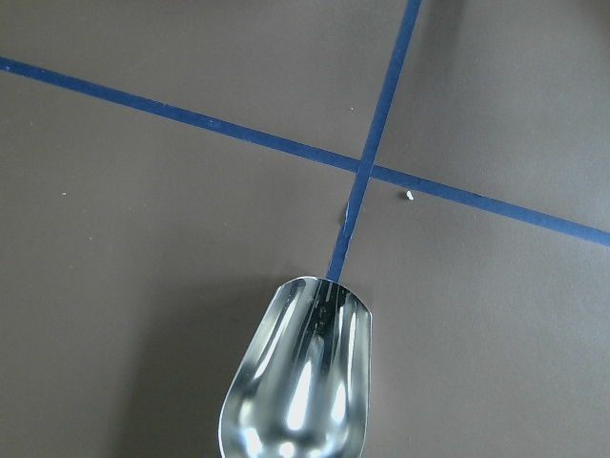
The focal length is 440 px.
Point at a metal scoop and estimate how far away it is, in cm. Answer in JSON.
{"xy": [297, 398], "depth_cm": 30.3}
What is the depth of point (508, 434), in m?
0.33
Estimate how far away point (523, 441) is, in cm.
32.8
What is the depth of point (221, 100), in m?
0.34
